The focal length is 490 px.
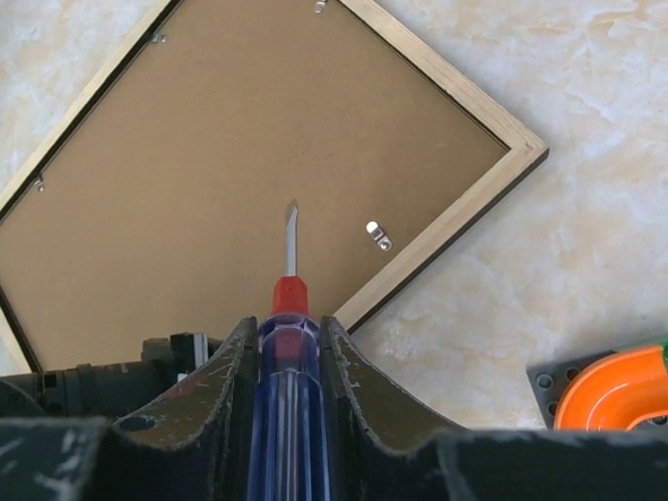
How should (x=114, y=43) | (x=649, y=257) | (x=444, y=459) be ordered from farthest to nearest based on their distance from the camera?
(x=114, y=43) → (x=649, y=257) → (x=444, y=459)

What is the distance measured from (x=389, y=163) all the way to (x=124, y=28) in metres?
0.311

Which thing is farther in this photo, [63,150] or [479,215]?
[63,150]

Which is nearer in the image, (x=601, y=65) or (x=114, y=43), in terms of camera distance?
(x=601, y=65)

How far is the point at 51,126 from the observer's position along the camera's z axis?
483 mm

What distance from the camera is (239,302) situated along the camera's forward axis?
0.370m

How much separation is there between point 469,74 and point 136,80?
0.299m

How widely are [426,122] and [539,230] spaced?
10.3 centimetres

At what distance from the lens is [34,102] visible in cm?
49.6

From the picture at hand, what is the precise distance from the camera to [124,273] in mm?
418

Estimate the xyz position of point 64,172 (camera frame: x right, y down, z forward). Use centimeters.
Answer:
(-26.4, -7.7, 46.4)

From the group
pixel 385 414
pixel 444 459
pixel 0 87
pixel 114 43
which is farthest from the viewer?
pixel 0 87

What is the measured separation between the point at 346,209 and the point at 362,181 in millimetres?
23

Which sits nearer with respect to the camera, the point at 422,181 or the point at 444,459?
the point at 444,459

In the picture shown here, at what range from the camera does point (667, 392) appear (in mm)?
248

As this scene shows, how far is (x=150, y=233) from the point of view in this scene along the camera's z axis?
41.4 cm

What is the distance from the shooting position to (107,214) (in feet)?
1.433

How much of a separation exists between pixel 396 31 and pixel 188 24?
20.0cm

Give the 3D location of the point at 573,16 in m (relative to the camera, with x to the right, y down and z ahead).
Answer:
(0.155, -0.152, 0.327)

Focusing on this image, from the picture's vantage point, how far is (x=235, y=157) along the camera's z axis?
0.391 m

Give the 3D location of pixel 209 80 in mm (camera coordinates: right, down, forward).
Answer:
(-107, -145, 415)

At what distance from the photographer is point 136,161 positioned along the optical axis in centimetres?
43.4

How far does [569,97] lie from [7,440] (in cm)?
35.4
